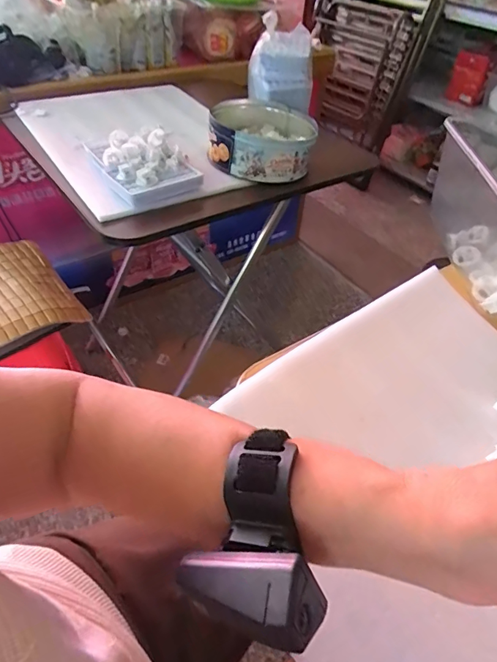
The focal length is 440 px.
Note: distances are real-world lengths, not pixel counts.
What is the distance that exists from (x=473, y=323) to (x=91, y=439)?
1.382 feet

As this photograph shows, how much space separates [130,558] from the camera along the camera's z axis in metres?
0.418

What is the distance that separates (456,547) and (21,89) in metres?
1.133

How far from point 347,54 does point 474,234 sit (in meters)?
1.824

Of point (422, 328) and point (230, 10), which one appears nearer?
point (422, 328)

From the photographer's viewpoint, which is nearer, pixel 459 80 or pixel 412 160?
pixel 459 80

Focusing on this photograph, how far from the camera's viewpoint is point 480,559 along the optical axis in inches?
7.01

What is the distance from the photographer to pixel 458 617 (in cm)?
28.9

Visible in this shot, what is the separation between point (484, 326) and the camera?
1.610 feet

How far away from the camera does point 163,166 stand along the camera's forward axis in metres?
0.698

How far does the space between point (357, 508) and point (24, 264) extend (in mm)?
924

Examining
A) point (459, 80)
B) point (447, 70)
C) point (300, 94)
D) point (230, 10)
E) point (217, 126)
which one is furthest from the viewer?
point (447, 70)

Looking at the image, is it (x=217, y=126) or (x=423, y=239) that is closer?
(x=217, y=126)

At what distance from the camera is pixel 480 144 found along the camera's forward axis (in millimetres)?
2034

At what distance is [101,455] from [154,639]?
0.798 ft

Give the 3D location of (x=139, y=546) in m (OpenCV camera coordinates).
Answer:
(-0.106, 0.209, 0.424)

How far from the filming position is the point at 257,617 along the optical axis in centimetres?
18.5

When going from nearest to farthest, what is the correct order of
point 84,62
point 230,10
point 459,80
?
1. point 84,62
2. point 230,10
3. point 459,80

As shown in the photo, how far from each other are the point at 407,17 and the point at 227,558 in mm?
2245

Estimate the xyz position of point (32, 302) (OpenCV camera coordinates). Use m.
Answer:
(-0.413, -0.055, 0.839)

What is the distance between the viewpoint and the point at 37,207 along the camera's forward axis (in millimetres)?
1189

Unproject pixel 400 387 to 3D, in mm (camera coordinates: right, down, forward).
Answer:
(154, 57, 442)

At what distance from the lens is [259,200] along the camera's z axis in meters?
0.735
